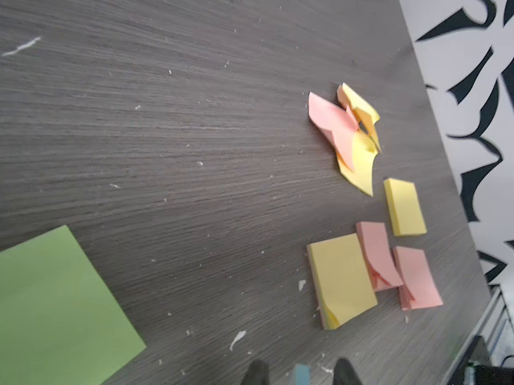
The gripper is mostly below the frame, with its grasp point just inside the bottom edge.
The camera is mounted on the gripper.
From the jaws, how far left or right is the yellow paper page at pixel (402, 195)? Report lengths in inches. No need to be exact.
6 right

distance camera the yellow paper page at pixel (402, 195)
Report lengths in inches. No need to be exact.
16

